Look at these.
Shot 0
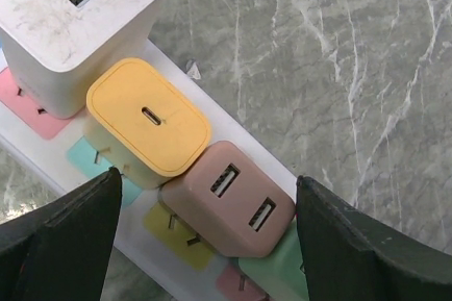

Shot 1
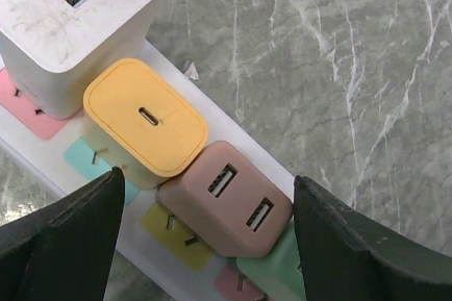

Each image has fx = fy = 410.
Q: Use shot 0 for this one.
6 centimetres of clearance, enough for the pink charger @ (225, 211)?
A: yes
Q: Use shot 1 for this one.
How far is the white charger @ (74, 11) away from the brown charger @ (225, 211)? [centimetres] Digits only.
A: 8
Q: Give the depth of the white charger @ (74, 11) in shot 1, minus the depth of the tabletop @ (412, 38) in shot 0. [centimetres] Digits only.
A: -17
